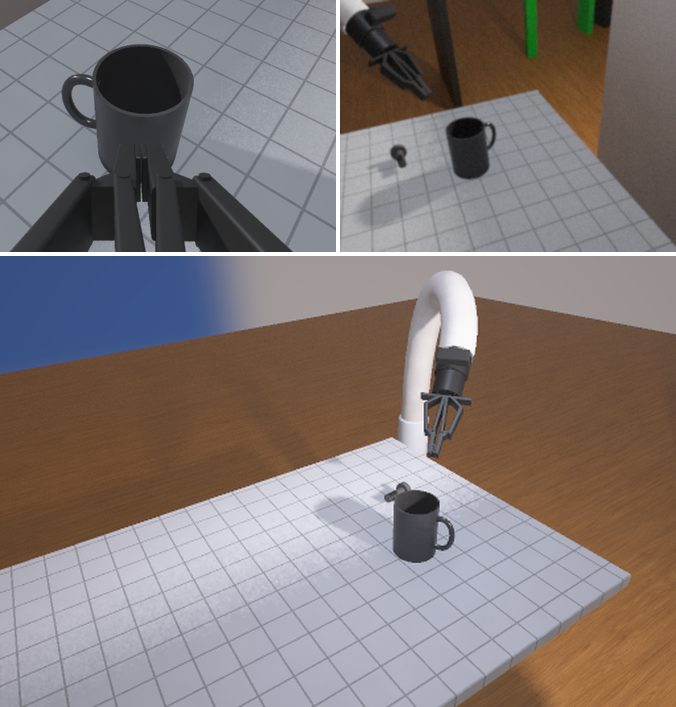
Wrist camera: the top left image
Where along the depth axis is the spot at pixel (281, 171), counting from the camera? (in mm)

I'd say 371 millimeters.

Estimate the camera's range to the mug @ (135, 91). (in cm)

It's about 34.9 centimeters away.

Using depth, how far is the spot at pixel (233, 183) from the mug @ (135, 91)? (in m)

roughly 0.136 meters

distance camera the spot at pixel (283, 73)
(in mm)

Somewhere near 462 millimeters.

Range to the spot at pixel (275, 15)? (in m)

Roughly 0.540 meters from the viewpoint.

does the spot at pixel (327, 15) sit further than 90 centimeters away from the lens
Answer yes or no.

No.

